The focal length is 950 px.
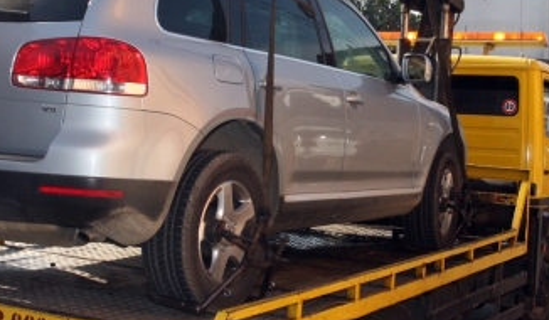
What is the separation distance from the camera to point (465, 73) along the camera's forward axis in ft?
27.0

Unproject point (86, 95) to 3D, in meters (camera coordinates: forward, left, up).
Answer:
(3.82, 0.74, 0.26)

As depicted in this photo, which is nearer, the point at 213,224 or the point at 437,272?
the point at 213,224

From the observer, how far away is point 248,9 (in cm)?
478

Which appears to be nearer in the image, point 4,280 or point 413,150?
point 4,280

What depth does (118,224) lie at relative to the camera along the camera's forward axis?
391cm

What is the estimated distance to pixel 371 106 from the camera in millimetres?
5659

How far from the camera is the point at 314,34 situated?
5.35m

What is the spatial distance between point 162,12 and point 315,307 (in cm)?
154

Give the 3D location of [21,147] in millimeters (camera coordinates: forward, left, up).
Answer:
(3874, 1009, 52)

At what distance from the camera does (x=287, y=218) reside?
488cm

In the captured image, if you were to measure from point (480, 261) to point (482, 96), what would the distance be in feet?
7.14

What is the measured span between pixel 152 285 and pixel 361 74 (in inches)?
84.2

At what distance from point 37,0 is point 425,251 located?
3.44 metres

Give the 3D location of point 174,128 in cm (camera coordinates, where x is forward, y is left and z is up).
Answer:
(400, 42, 13)

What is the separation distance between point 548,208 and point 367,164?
3341mm

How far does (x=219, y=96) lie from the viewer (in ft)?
14.0

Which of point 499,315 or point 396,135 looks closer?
point 396,135

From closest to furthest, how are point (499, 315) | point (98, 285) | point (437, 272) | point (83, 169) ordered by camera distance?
point (83, 169)
point (98, 285)
point (437, 272)
point (499, 315)

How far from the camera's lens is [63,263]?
17.1 ft

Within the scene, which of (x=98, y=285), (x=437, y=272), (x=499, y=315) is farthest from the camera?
(x=499, y=315)

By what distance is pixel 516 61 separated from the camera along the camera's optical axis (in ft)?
26.5

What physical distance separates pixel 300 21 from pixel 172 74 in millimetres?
1389
